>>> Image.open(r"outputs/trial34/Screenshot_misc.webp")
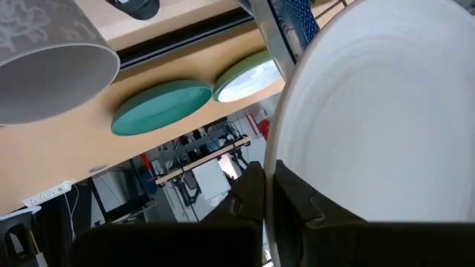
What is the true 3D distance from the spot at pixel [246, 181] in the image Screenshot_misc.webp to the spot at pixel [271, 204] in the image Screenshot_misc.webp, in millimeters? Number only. 15
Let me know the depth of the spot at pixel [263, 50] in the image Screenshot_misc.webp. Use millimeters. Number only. 590
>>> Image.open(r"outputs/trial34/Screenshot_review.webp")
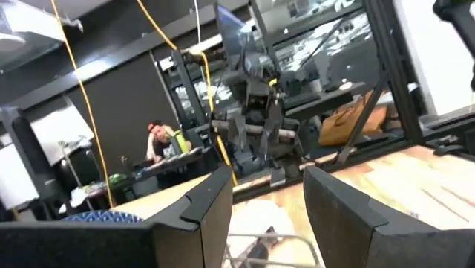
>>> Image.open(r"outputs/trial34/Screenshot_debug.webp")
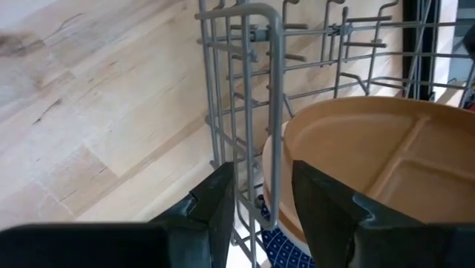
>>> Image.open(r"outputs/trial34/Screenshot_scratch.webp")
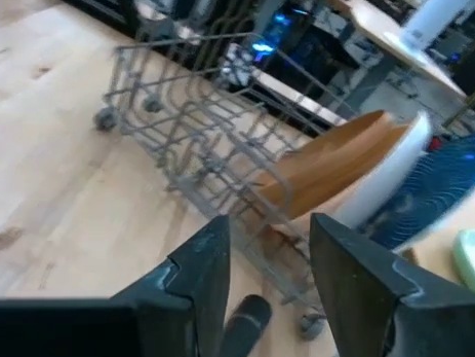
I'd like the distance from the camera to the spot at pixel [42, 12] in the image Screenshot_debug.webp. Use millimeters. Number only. 155
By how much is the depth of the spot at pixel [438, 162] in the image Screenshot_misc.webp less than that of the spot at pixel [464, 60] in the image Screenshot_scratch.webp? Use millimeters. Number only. 3620
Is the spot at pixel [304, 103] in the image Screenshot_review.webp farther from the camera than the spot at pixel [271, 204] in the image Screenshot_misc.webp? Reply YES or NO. YES
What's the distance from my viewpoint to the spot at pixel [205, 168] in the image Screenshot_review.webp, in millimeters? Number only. 2275
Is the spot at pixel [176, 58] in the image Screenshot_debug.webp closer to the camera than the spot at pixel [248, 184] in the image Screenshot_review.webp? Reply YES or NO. YES
